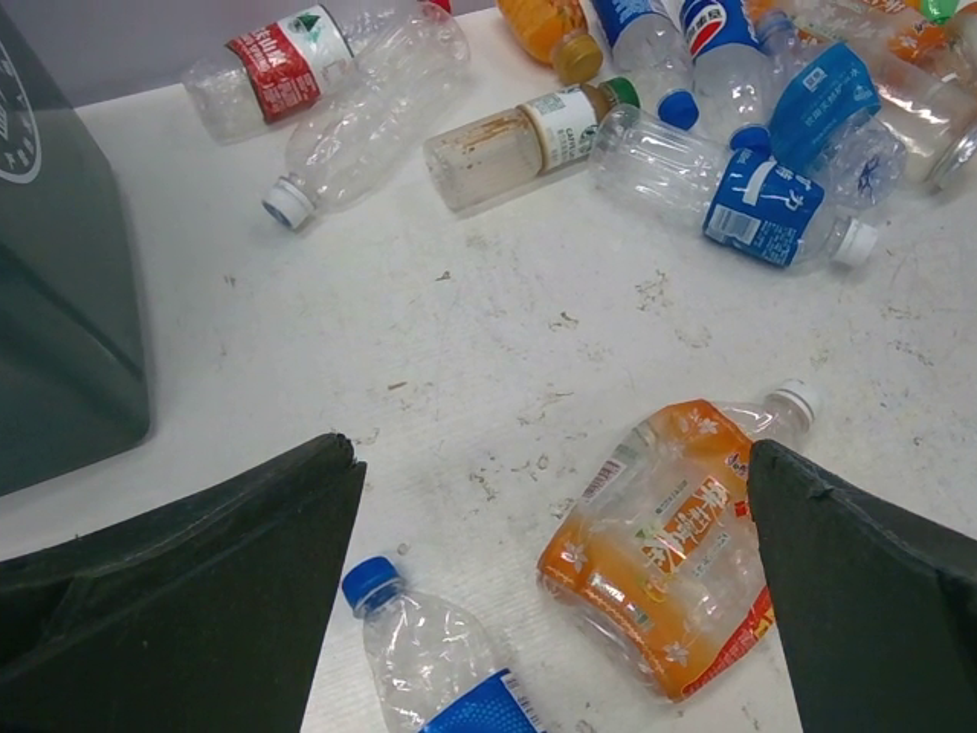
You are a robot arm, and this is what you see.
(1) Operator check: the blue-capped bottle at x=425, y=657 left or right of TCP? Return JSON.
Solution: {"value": "left"}
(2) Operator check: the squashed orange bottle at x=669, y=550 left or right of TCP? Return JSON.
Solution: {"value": "right"}
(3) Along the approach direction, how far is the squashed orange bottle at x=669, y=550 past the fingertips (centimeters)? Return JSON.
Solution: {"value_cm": 6.3}
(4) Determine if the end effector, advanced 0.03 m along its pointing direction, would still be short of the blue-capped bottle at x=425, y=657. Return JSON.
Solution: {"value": false}
